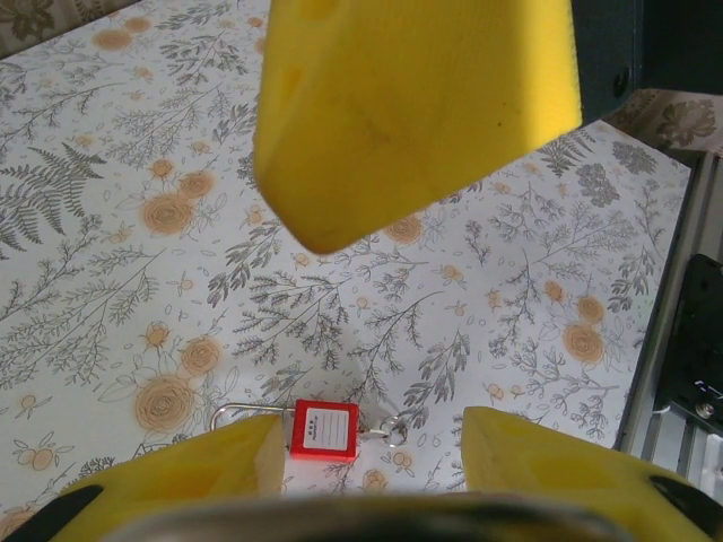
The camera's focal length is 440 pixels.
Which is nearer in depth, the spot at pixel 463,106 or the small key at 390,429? The spot at pixel 463,106
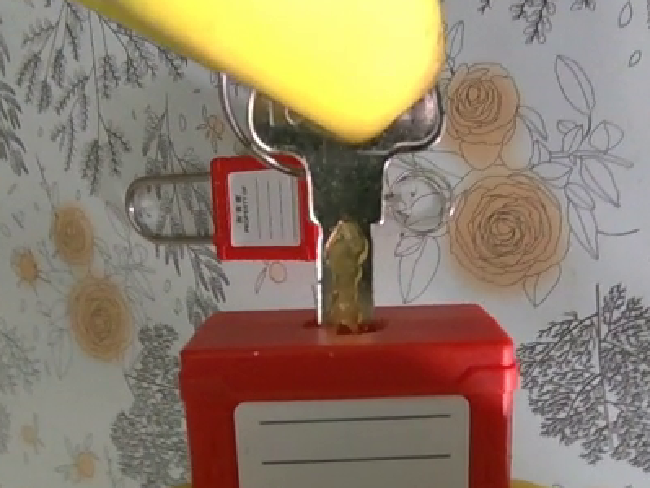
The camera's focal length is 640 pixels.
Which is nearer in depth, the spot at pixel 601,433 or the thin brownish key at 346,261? The thin brownish key at 346,261
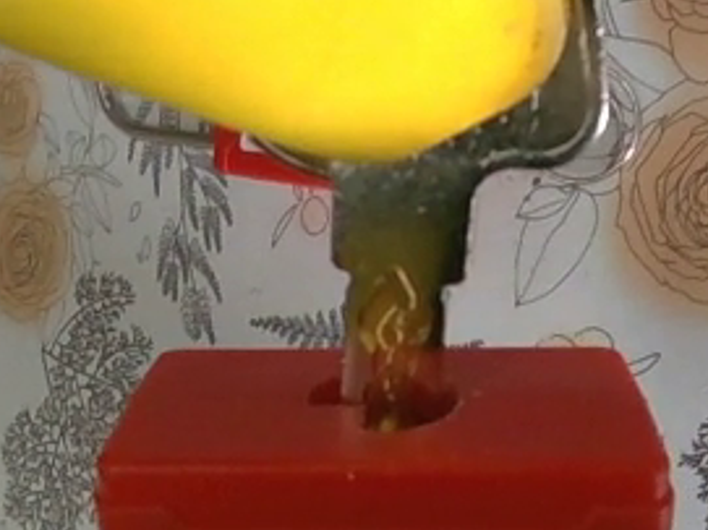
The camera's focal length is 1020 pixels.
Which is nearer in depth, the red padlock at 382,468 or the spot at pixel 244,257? The red padlock at 382,468
